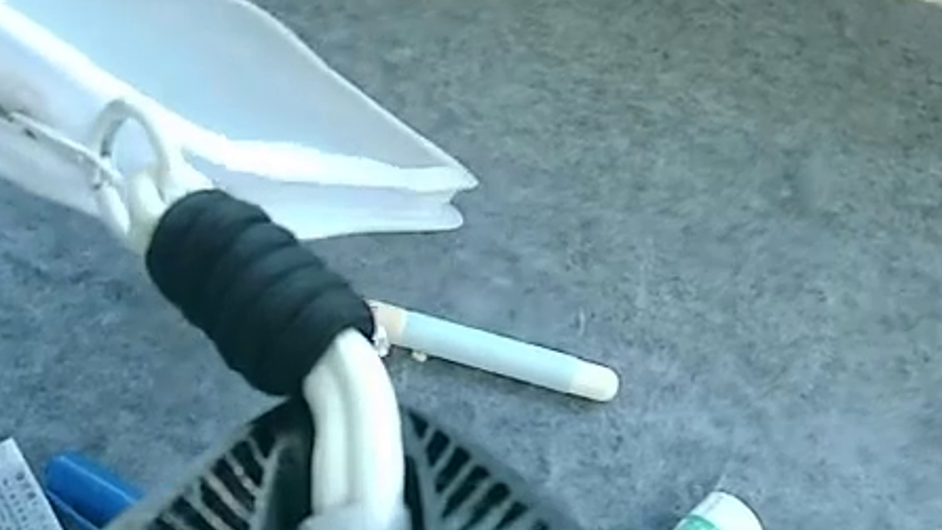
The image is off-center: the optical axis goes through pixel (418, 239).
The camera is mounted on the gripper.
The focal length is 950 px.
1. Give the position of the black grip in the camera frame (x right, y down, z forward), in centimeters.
(-2.1, 0.7, 12.2)
